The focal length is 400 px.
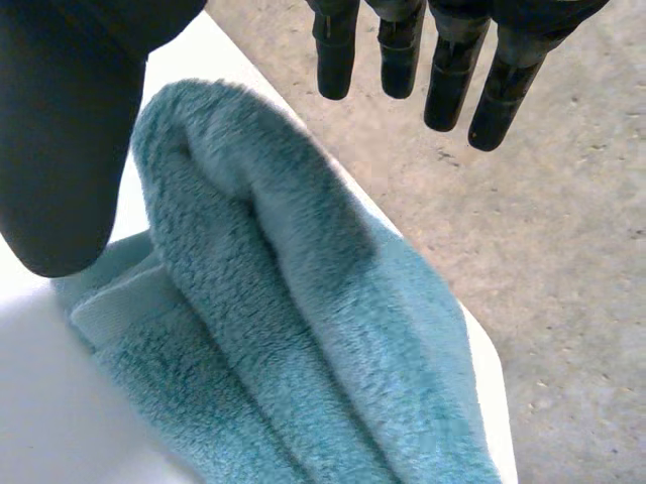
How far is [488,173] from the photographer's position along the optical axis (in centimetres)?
48.2

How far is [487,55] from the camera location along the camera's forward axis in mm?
446

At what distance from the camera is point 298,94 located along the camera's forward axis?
532 millimetres

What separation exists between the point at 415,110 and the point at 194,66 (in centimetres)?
26.2

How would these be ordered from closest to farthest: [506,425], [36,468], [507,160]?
[36,468]
[506,425]
[507,160]

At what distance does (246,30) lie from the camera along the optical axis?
1.745 feet

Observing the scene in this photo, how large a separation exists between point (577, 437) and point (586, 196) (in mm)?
330

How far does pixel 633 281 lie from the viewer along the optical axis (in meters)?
0.461

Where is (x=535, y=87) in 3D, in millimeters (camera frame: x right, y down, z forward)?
(242, -170, 441)

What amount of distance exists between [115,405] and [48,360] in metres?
0.026

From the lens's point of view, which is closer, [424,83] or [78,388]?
[78,388]

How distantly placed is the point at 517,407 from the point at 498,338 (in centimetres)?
10.9

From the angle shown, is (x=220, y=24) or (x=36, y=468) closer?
(x=36, y=468)

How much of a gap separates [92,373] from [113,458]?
0.029m

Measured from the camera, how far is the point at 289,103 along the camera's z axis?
0.539m

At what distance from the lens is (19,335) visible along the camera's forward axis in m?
0.129

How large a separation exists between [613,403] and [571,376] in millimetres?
58

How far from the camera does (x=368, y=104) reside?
50.6 cm

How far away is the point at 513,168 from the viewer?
47.1cm

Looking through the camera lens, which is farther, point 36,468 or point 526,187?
point 526,187

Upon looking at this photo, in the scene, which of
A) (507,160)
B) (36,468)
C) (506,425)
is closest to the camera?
(36,468)

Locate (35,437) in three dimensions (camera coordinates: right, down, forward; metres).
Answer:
(-0.083, 0.058, 0.115)

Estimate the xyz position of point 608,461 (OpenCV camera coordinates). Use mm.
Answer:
(386, 298, 528)
